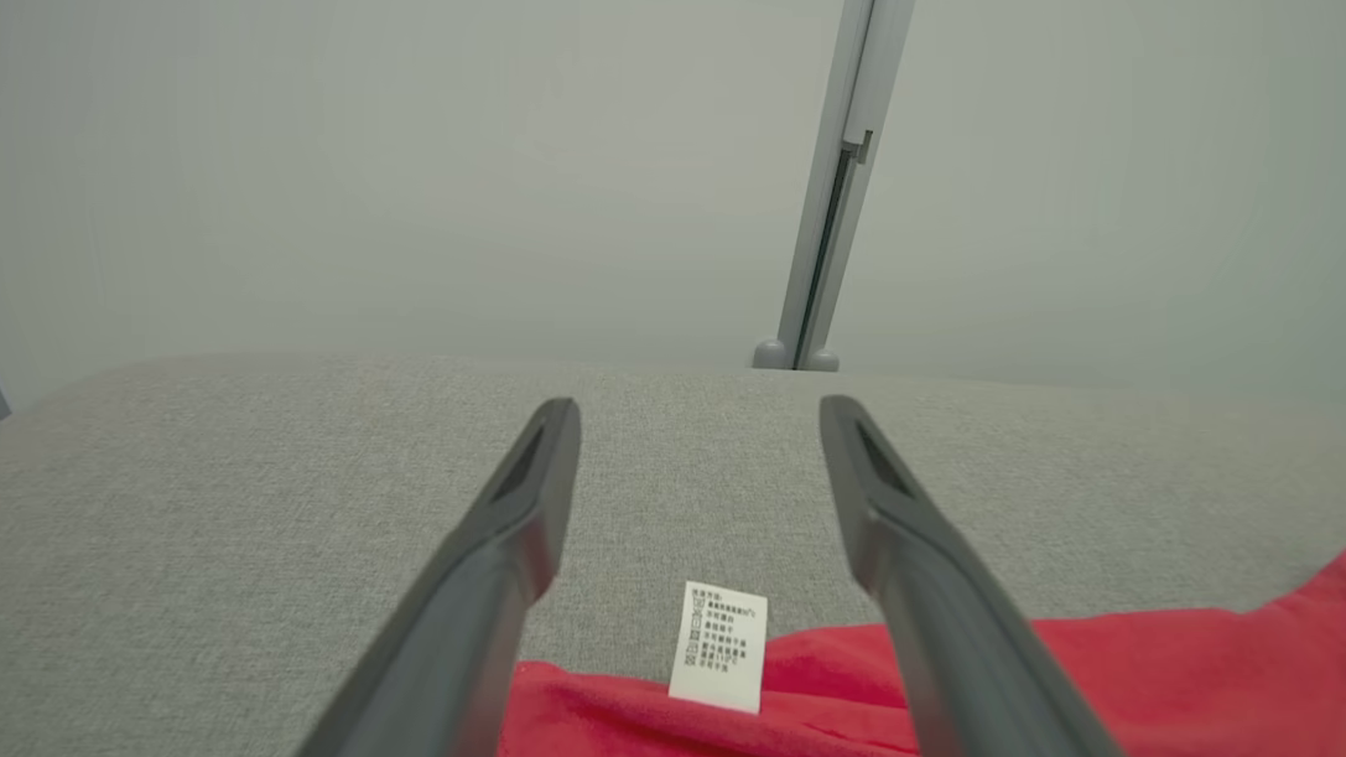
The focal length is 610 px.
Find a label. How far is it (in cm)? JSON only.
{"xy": [718, 648], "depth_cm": 17.6}
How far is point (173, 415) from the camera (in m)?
0.323
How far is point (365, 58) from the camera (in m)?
0.581
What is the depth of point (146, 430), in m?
0.309
